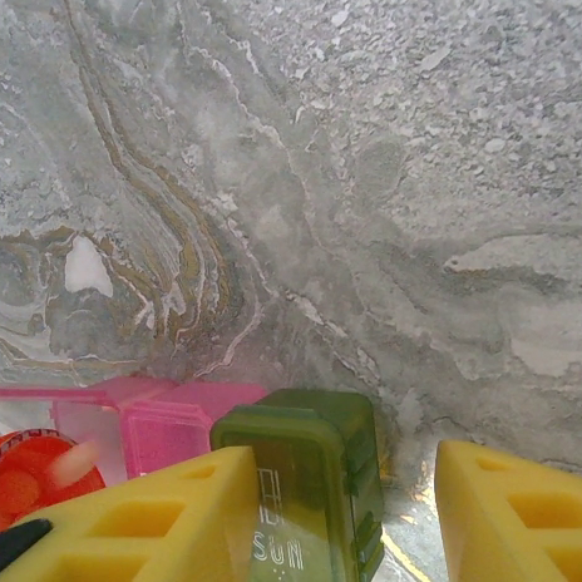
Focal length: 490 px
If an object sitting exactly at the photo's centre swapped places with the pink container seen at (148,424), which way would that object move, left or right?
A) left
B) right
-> A) left
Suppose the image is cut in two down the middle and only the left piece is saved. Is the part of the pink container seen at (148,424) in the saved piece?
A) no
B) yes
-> B) yes
